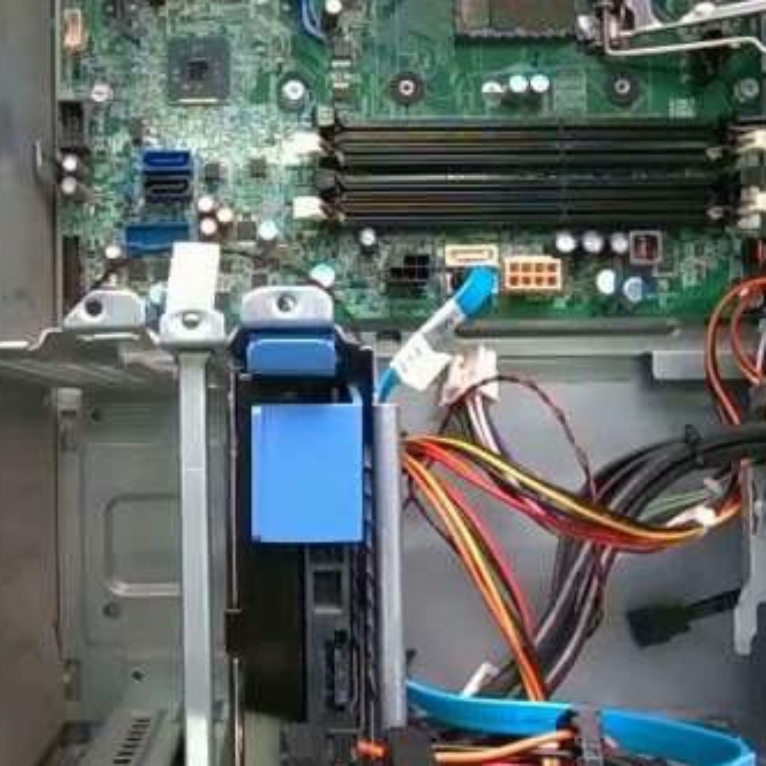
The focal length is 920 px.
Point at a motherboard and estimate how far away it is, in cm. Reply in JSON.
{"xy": [335, 70], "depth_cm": 31.4}
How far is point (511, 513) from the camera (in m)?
0.325
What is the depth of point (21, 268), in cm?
28.0
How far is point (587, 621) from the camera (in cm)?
26.6
